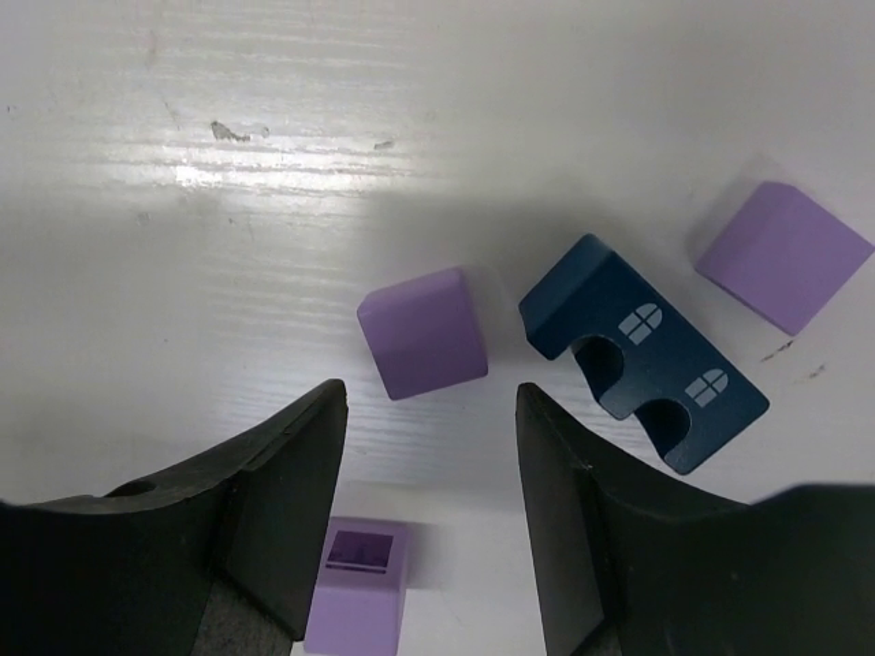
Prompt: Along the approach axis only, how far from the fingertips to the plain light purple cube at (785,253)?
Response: The plain light purple cube at (785,253) is 2.1 cm ahead.

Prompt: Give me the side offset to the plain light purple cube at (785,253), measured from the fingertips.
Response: Should be 9.2 cm right.

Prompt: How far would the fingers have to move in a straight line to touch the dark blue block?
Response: Something like 5.8 cm.

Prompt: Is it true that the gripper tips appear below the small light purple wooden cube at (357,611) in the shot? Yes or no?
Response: No.

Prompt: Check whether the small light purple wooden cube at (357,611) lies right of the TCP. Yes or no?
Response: no

